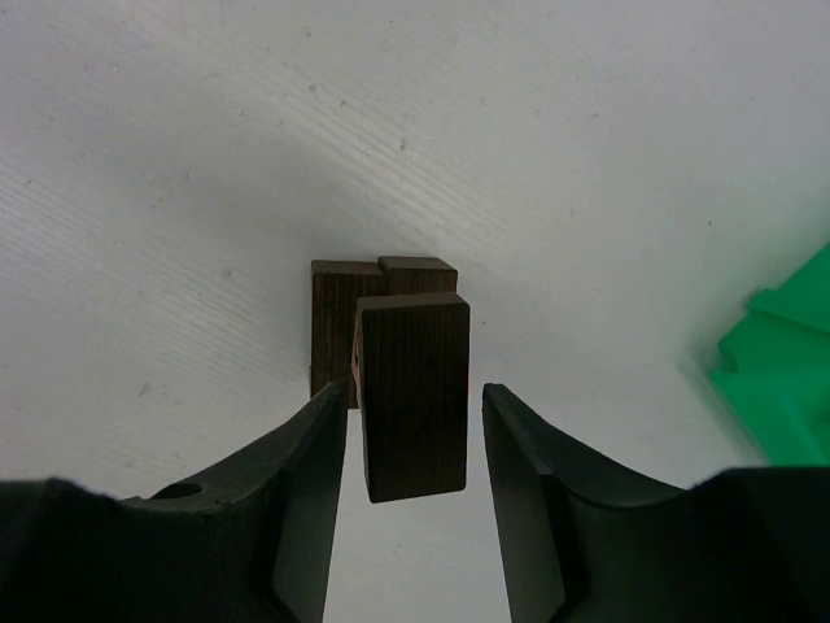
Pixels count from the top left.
> If a radar at the camera scanned the scene, which of the dark brown block located at (413,338) or the small reddish-brown wooden block located at (410,275) would give the longer echo delay?
(A) the small reddish-brown wooden block (B) the dark brown block
A
> If the two were slid sideways, each keeping its distance from the camera, until they overlapped in the picture, which of the small reddish-brown wooden block located at (410,275) or the dark brown block located at (413,338) would be on top?
(A) the small reddish-brown wooden block (B) the dark brown block
B
